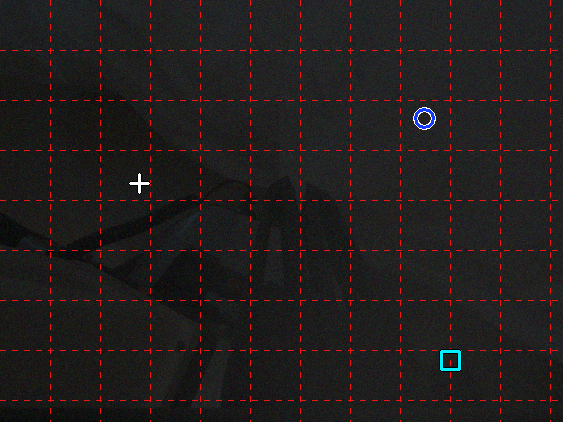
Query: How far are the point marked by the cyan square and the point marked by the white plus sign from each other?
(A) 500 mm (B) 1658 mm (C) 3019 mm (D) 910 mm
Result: D
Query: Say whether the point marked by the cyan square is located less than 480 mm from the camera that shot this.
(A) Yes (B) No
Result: B
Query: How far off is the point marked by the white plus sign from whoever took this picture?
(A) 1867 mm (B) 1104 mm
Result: B
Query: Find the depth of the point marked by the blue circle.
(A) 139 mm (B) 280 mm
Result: B
